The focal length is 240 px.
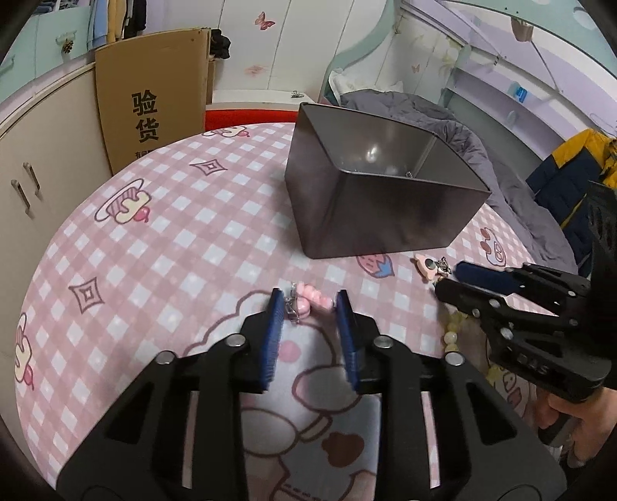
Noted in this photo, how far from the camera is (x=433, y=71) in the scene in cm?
145.2

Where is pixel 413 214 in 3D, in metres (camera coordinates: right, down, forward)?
(0.065, -0.015, 0.140)

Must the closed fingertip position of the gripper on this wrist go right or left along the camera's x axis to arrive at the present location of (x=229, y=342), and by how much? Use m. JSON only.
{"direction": "left", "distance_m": 0.028}

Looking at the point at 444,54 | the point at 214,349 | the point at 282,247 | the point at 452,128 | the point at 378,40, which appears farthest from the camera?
the point at 444,54

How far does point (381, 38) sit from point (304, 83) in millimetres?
667

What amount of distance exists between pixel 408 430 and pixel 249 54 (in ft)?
5.44

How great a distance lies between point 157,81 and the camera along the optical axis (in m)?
0.58

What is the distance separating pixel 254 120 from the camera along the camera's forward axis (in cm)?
118.1

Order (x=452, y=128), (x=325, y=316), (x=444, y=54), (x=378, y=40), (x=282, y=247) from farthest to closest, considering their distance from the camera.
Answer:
(x=444, y=54) → (x=378, y=40) → (x=452, y=128) → (x=282, y=247) → (x=325, y=316)

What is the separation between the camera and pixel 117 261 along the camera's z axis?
4.46 inches

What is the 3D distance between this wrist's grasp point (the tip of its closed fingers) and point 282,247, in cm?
4.0

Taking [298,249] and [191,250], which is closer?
[191,250]

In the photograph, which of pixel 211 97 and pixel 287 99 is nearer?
pixel 211 97

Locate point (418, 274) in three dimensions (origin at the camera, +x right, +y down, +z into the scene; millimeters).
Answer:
(81, 27, 165)

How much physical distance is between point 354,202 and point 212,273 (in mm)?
88

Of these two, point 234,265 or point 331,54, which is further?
point 331,54

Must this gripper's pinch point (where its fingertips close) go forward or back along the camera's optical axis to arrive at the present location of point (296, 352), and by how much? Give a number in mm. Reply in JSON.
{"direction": "back", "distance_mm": 19}

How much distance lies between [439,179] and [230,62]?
1.52 meters

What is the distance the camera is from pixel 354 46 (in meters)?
1.22

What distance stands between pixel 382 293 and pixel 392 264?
0.03 metres

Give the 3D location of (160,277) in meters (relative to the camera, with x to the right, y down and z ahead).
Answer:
(-0.087, 0.023, 0.117)

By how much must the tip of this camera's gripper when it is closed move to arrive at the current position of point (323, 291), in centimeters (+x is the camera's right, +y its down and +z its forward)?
(0.8, -0.3, 0.9)

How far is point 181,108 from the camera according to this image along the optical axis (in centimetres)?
70.8

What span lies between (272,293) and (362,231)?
2.54 inches

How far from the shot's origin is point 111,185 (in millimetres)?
149

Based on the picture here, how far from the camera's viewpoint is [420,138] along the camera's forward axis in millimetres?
203

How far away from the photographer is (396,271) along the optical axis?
0.16 m
